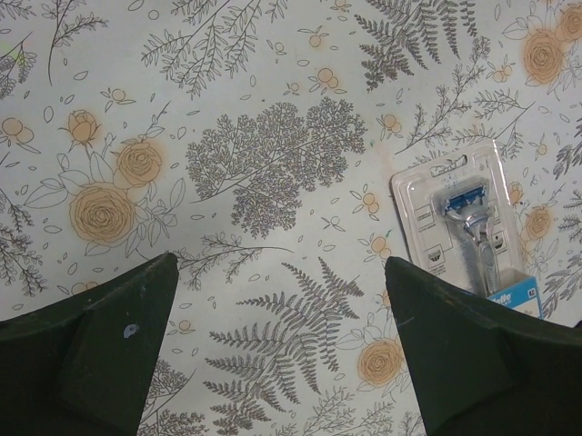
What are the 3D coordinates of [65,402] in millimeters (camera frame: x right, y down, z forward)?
(-46, 39, 75)

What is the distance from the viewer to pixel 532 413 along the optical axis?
0.065 meters

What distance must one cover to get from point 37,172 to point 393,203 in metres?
0.245

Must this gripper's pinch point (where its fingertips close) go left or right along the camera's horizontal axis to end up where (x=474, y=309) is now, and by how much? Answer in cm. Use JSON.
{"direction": "right", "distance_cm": 4.9}

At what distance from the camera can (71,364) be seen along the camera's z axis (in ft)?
0.251

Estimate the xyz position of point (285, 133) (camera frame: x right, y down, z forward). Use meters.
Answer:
(0.002, -0.062, 0.251)

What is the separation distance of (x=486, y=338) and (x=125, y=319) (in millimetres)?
93

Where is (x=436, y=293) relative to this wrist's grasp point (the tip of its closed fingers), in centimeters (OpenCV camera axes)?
(4.5, 0.3, -4.8)

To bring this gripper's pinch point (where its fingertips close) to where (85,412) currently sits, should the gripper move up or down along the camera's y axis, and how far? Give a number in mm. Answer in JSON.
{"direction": "down", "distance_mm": 27}

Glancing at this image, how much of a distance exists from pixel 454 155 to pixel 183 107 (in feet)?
0.692

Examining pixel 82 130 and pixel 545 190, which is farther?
pixel 545 190

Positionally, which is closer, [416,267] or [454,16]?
[416,267]

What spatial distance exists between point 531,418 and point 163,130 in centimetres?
22.9

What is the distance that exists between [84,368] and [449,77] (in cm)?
30.1

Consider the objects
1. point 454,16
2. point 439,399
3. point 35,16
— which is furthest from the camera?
point 454,16

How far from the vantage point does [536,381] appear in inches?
2.41

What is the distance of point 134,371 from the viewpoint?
10.8 centimetres

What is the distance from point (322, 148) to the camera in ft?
0.849

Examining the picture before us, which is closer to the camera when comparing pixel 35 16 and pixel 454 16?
pixel 35 16

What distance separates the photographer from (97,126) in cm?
22.3

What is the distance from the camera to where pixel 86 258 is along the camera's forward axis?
0.753 feet

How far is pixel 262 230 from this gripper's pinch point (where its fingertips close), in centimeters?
10.7

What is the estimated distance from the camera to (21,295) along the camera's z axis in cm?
22.3

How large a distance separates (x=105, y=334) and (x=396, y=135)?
244 mm

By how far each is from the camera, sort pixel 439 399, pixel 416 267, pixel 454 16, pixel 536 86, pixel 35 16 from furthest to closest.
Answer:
pixel 536 86 → pixel 454 16 → pixel 35 16 → pixel 416 267 → pixel 439 399

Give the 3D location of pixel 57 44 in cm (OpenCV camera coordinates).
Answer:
(-13.6, -10.7, 21.2)

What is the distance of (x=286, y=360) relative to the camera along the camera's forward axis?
27.1cm
